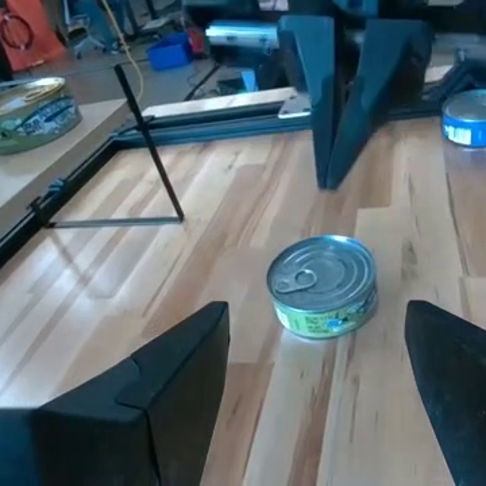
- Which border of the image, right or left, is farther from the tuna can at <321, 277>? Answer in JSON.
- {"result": "left"}
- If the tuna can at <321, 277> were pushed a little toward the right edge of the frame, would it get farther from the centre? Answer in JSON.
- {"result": "yes"}
